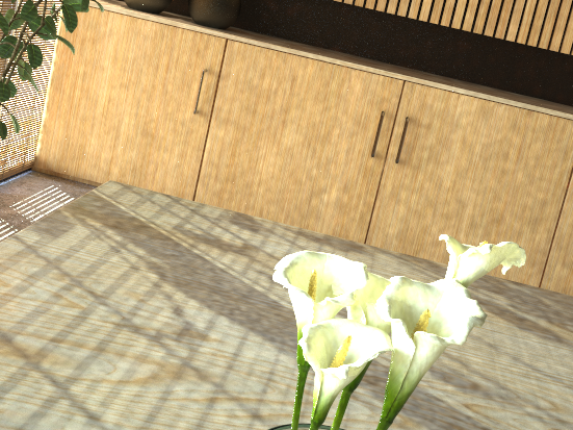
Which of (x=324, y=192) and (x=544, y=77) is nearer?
(x=324, y=192)

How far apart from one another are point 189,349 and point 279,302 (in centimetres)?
44

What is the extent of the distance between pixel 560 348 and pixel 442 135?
380 cm

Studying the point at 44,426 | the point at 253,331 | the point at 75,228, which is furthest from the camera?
the point at 75,228

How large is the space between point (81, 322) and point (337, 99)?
14.5 feet

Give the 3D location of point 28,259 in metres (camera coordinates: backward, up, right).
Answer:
(-2.25, -0.11, -0.62)

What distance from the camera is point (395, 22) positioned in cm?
682

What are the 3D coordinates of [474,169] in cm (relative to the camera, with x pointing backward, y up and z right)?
(-618, 31, 127)

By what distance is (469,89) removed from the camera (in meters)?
6.19

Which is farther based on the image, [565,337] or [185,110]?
[185,110]

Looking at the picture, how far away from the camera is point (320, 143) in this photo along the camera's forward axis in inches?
247

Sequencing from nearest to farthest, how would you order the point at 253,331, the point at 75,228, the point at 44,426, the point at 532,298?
the point at 44,426, the point at 253,331, the point at 75,228, the point at 532,298

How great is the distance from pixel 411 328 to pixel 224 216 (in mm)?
1990

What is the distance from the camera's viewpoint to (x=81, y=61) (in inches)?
251

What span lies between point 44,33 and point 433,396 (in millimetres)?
3491

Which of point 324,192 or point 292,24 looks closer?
point 324,192

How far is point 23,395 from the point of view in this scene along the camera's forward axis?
1.62 m

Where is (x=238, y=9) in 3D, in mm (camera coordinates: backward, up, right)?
(-6429, 1444, -338)

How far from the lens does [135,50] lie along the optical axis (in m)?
6.32

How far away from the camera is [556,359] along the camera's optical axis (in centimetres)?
239

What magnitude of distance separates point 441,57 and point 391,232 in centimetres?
145

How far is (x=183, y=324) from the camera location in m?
2.08

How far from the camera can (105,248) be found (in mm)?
2454
